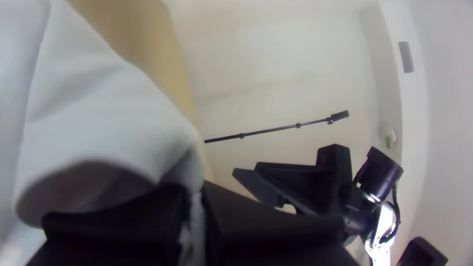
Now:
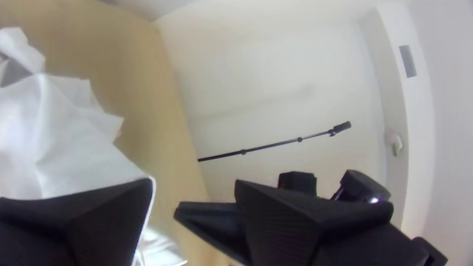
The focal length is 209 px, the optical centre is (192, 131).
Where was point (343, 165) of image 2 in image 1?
hidden
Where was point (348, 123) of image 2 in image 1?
[346, 113]
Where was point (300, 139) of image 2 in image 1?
[298, 125]
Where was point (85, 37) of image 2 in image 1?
[98, 5]
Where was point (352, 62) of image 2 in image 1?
[353, 53]
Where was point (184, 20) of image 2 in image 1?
[189, 0]
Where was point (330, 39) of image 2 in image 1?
[332, 29]
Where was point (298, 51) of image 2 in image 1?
[300, 38]
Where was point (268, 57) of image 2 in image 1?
[269, 41]
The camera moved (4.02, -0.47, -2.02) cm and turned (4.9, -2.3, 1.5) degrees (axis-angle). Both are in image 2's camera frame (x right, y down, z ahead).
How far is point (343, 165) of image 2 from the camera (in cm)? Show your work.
Same point in image 1: hidden, so can't triangulate
Depth: about 142.1 cm
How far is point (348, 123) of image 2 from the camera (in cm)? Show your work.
Same point in image 1: (346, 113)
Lens distortion: too large to triangulate
Depth: about 86.2 cm
